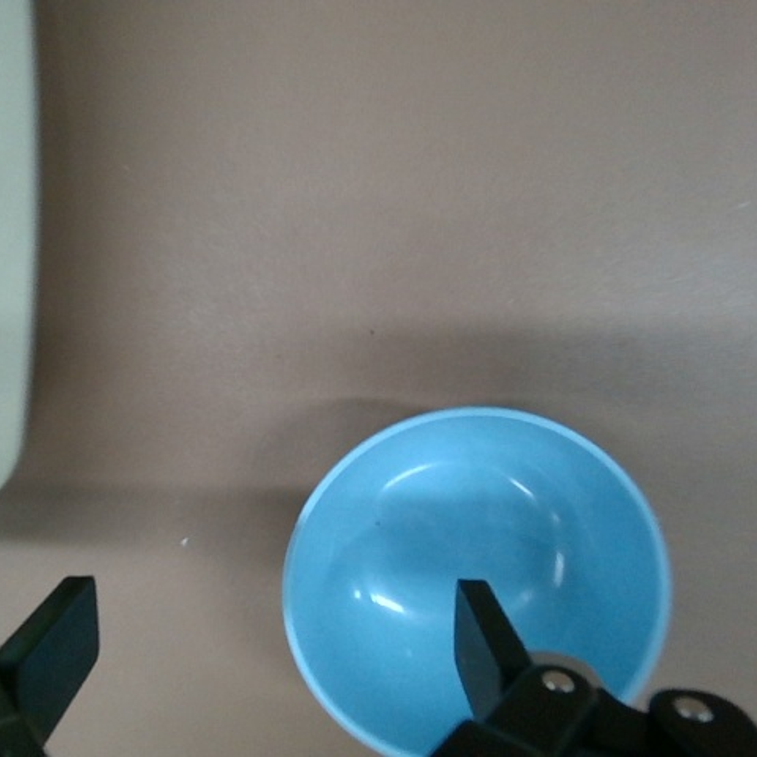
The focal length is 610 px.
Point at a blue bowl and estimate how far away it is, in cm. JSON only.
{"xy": [495, 495], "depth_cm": 25.6}
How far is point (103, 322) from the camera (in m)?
0.268
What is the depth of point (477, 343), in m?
0.265
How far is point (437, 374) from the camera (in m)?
0.267
